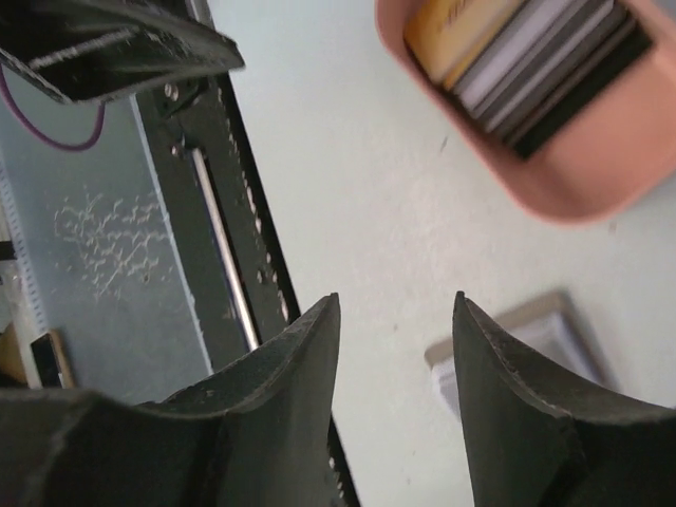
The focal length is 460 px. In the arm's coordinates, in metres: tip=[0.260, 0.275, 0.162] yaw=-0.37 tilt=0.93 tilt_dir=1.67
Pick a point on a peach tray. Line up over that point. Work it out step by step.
Peach tray: at (631, 137)
Going straight down, the gripper lands at: (523, 261)
Gap right in the picture ≈ 0.057 m
Gap up in the picture ≈ 0.069 m
Picture right, in the arm's axes = (cos(yaw), sin(yaw)) = (cos(-0.37), sin(-0.37)) = (0.932, -0.362)
Picture up, in the arm's axes = (-sin(yaw), cos(yaw)) = (0.362, 0.932)
Move = gap right * picture right + gap up * picture up = 0.057 * (0.932, -0.362) + 0.069 * (0.362, 0.932) = (0.078, 0.044) m
Target = tip + move = (0.260, 0.275) + (0.078, 0.044) = (0.338, 0.319) m
Length of the move = sqrt(0.078^2 + 0.044^2) = 0.090 m
Already lined up (within 0.02 m)? 0.090 >= 0.02, so no
